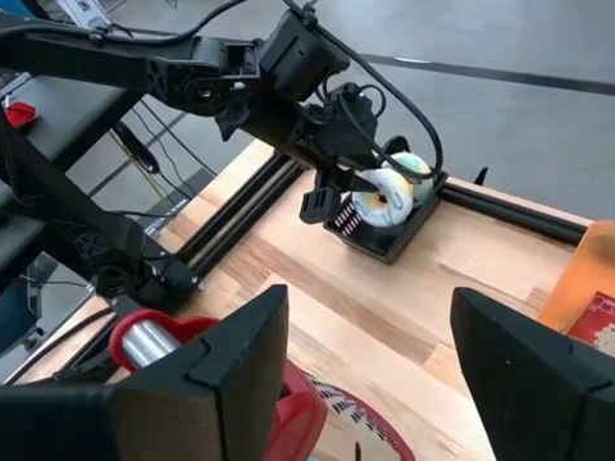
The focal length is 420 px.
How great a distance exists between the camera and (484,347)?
85 millimetres

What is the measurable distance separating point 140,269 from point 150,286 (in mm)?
35

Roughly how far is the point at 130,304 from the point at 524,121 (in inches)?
67.81

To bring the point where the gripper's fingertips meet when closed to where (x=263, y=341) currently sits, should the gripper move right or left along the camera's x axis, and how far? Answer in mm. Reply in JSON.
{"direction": "left", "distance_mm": 26}

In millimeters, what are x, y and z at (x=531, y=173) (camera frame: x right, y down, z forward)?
(869, -222, 1565)

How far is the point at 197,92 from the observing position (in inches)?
16.03

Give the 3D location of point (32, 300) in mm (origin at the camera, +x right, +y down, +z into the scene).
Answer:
(-971, 247, 1526)

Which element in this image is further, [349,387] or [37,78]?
[37,78]

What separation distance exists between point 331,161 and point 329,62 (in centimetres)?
12.1

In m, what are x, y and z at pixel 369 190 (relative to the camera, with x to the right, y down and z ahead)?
(0.086, -0.055, 0.567)

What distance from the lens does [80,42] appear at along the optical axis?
398 millimetres

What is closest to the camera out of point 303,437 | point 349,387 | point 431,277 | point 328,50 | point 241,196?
point 303,437

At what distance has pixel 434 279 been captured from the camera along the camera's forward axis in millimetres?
536

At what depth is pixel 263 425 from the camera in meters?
0.084

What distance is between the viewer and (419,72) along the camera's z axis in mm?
2274

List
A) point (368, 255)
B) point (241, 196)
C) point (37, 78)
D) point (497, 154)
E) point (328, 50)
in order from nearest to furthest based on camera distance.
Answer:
point (328, 50) < point (368, 255) < point (241, 196) < point (37, 78) < point (497, 154)

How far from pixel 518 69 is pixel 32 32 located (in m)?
2.119

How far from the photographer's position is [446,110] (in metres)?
1.988

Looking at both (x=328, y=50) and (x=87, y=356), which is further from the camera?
(x=87, y=356)

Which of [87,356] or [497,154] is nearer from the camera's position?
[87,356]

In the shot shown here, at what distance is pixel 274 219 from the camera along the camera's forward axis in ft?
2.371

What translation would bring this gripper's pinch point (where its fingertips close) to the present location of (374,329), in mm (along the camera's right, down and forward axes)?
(69, 107, 417)

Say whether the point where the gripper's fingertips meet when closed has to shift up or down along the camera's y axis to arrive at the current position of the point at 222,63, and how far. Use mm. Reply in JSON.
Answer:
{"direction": "up", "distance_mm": 181}

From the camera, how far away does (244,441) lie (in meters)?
0.073

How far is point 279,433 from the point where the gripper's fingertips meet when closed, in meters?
0.140

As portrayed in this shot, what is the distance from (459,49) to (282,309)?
100.24 inches

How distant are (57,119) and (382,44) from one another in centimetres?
214.8
